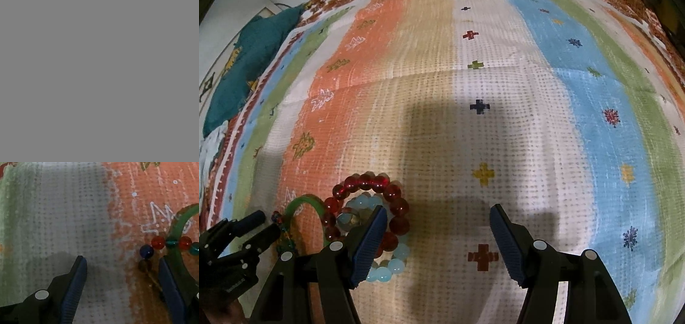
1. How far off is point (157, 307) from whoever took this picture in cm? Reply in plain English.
11.7 centimetres, roughly.
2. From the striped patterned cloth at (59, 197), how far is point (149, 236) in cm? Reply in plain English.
Around 7.5 centimetres.
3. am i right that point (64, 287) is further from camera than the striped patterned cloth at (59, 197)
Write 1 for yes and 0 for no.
0
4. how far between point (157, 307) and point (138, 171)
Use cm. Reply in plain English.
Looks like 10.9 centimetres.
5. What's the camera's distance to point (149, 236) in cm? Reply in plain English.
I'd say 13.0 centimetres.
